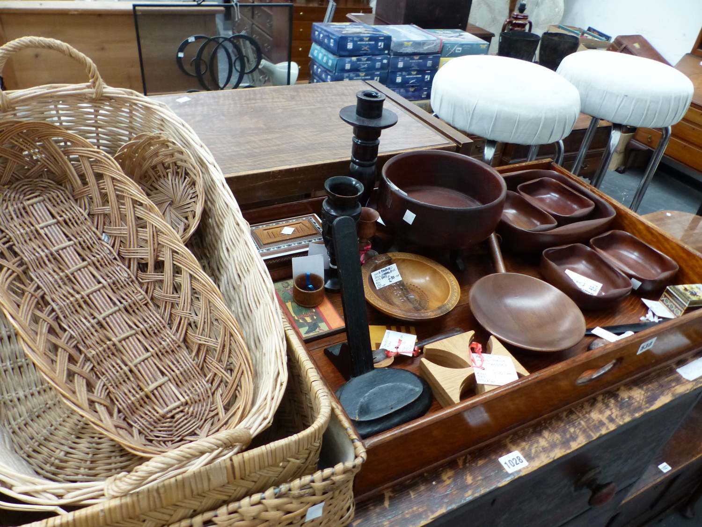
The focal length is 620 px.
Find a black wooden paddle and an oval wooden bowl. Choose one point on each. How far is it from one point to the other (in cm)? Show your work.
Black wooden paddle: at (366, 381), depth ≈ 89.0 cm
Oval wooden bowl: at (526, 312), depth ≈ 105.1 cm
Gap in the image plane ≈ 28.9 cm
Depth gap = 105.1 - 89.0 = 16.1 cm
Distance = sqrt(gap in the image plane^2 + depth gap^2) = sqrt(28.9^2 + 16.1^2) = 33.1 cm
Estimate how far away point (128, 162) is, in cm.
112.4
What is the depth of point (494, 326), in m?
1.018
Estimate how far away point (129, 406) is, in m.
0.876
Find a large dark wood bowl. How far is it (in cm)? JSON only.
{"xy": [440, 198], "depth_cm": 119.0}
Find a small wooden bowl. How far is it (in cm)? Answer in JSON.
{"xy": [413, 287], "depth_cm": 108.3}
